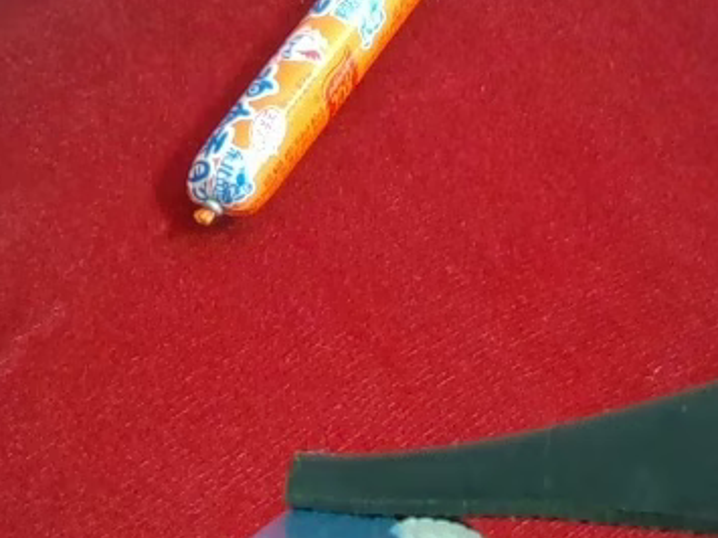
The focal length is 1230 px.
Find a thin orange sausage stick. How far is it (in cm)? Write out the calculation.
Pixel: (318, 75)
Edges: (282, 48), (346, 97)
Apparent size = √((346 − 282)² + (97 − 48)²) = 81 px
True size ≈ 2.8 cm
Depth = focal length × true size ÷ apparent size = 1230 × 2.8 ÷ 81 = 42.5 cm
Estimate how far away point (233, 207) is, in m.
0.409
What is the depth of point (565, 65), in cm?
49.1
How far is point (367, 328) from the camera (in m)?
0.425
